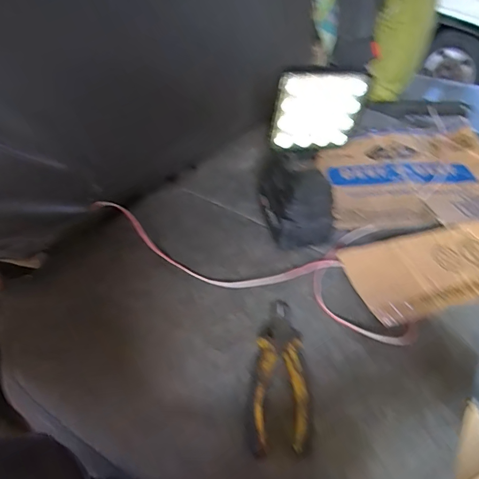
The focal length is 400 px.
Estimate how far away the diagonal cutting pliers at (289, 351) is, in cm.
39.6
